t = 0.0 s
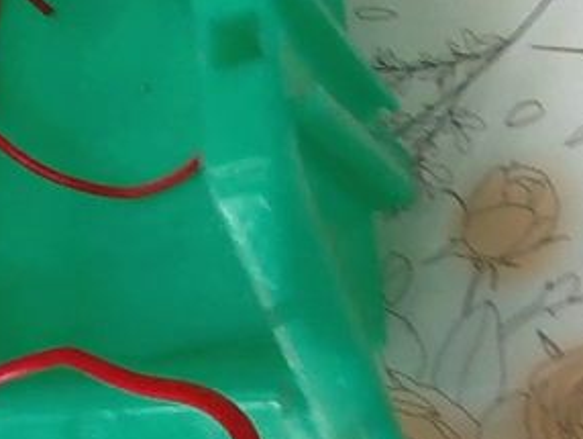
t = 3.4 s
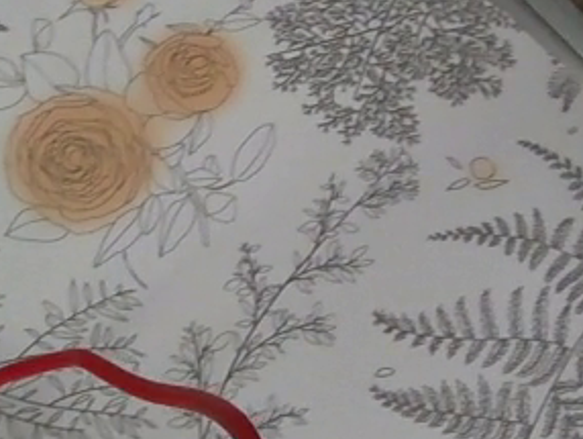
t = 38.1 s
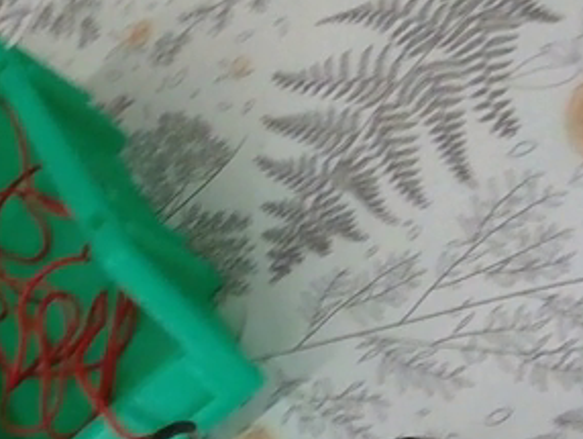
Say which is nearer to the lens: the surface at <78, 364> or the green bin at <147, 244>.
the green bin at <147, 244>
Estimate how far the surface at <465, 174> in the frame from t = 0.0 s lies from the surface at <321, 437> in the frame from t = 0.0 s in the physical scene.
6.6cm
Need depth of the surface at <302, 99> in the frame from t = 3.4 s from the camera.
23.4cm
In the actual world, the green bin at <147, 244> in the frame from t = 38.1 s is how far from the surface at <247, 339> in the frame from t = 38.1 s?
6.5cm
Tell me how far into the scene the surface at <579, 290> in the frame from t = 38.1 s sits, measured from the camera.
25.6cm
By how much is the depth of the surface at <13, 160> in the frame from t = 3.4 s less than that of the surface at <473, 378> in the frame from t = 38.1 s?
4.9cm
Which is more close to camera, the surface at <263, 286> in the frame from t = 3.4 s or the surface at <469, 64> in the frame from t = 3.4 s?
the surface at <263, 286> in the frame from t = 3.4 s
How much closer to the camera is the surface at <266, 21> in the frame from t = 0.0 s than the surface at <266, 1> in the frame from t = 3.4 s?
15.1cm
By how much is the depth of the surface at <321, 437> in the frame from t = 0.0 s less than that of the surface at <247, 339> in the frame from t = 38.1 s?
19.0cm
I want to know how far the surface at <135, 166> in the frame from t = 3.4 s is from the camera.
21.9cm
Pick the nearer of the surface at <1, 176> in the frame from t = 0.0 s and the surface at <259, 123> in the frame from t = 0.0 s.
the surface at <259, 123> in the frame from t = 0.0 s
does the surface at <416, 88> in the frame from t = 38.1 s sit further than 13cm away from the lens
yes
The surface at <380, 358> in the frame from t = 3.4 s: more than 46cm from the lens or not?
no
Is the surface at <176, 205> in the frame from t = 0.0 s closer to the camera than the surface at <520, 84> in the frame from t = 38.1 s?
yes
